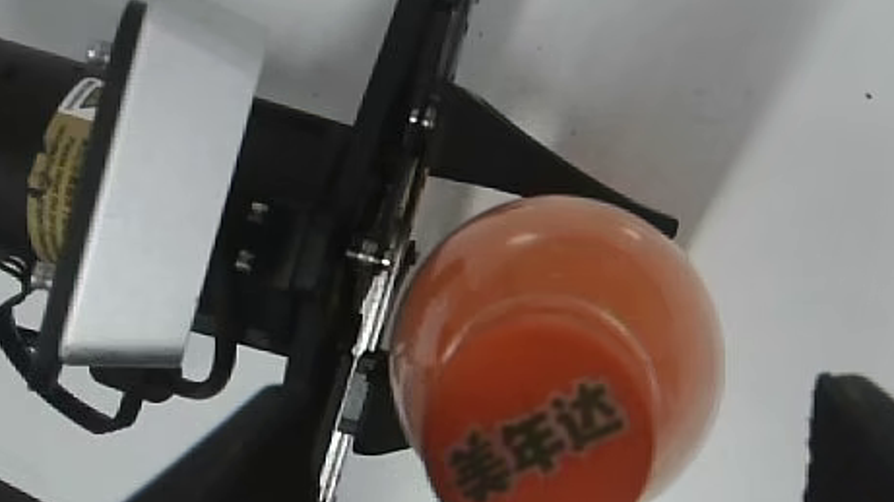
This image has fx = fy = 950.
Q1. Is the label at pixel (57, 165) on the gripper's right or left side? Reply in plain English.
A1. Left, that's it.

Q2. Camera-to-label at pixel (57, 165) range? Reply in plain English.
A2. 239 mm, roughly.

